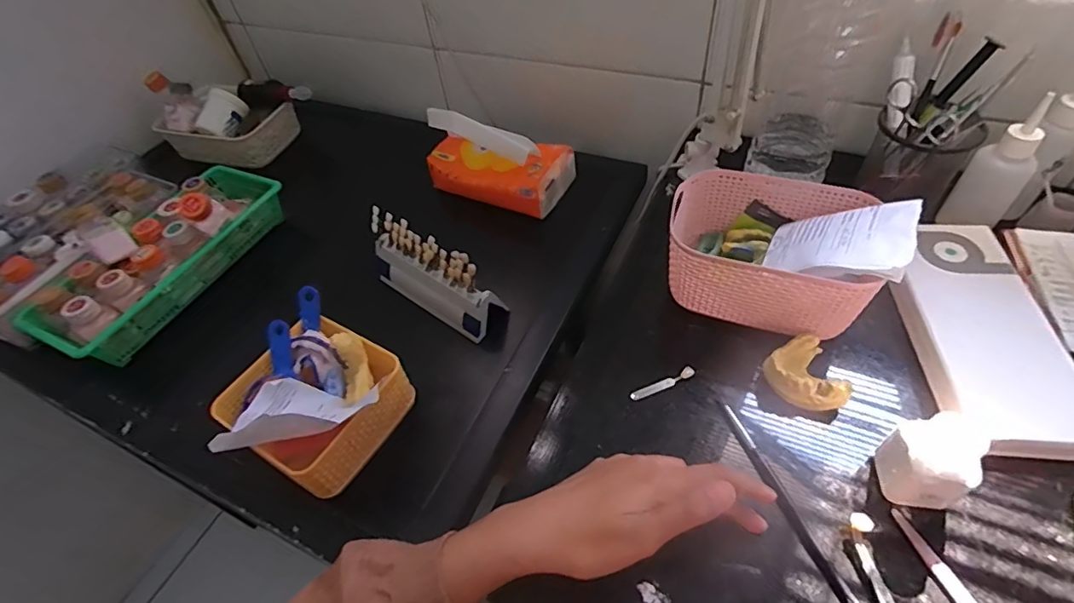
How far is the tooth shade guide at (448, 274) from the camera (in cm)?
58.3
